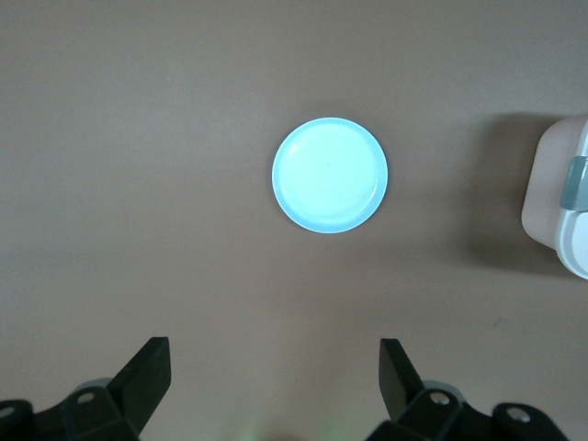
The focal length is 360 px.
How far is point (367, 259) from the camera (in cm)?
61.5
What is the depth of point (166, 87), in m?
0.580
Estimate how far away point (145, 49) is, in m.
0.571
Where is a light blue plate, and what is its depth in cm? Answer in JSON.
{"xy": [329, 174], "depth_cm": 58.8}
